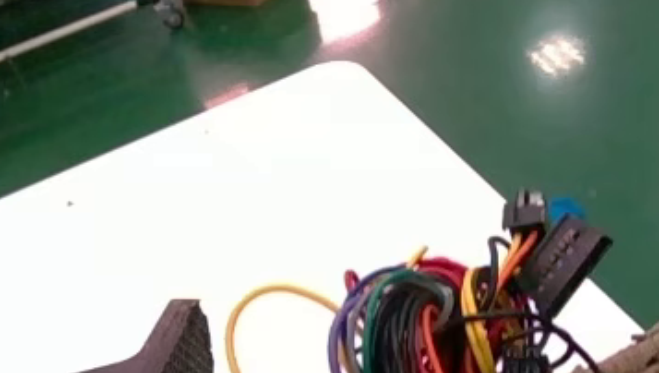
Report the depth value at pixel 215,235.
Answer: ~753 millimeters
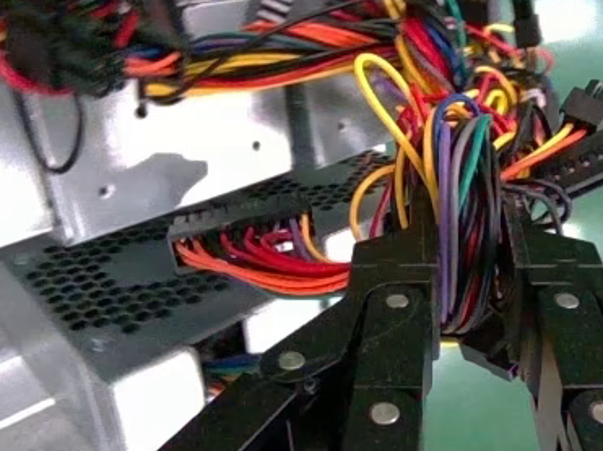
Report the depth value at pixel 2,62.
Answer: ~134 millimeters
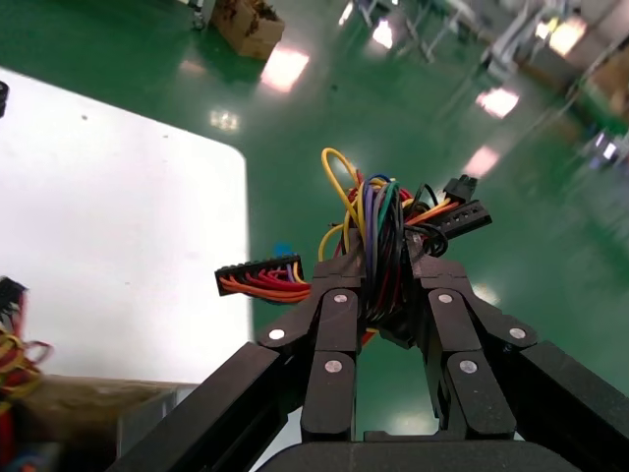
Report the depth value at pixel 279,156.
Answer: ~2471 millimeters
